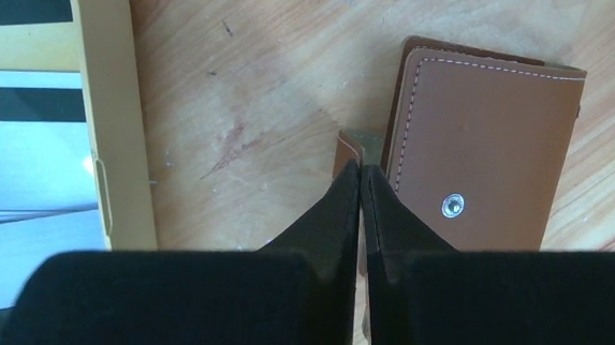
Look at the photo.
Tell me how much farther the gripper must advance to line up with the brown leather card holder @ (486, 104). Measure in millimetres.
Depth-wise, along the approach, the brown leather card holder lies in front of the fingers by 23 mm.
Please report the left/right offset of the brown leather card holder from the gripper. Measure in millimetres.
The side-to-side move that centers the gripper on the brown leather card holder is 41 mm right.
